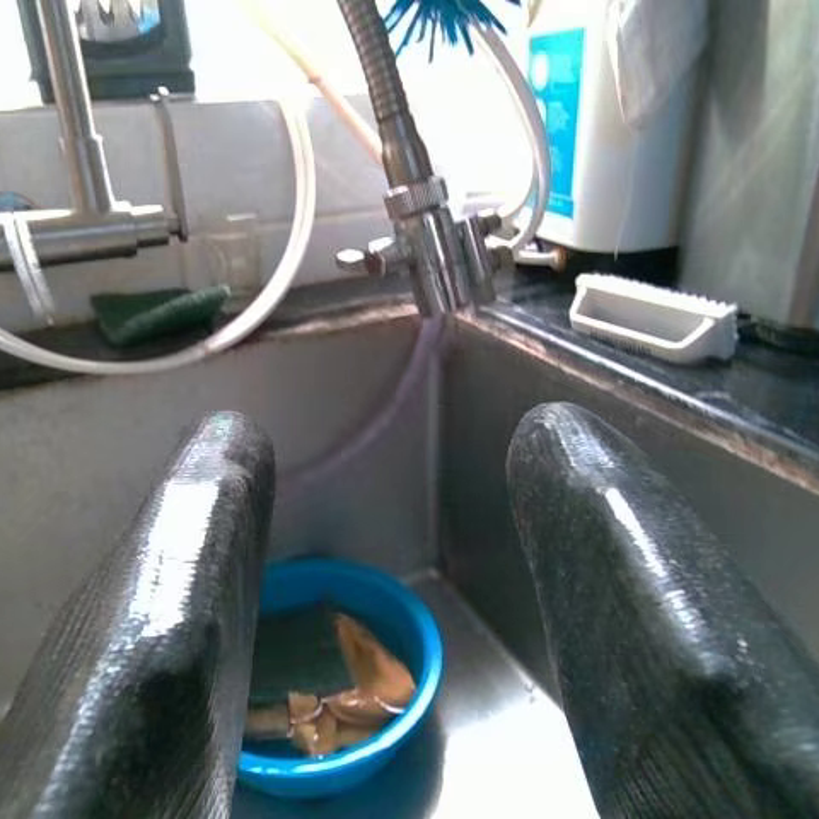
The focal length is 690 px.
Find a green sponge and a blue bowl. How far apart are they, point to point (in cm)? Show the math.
Green sponge: at (130, 316), depth ≈ 38.7 cm
Blue bowl: at (365, 592), depth ≈ 43.4 cm
Gap in the image plane ≈ 21.4 cm
Depth gap = 43.4 − 38.7 = 4.7 cm
Straight-line distance = √(gap in the image plane² + depth gap²) = √(21.4² + 4.7²) = 21.9 cm
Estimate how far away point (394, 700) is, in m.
0.381
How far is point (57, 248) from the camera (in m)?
0.357
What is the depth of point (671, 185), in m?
0.367
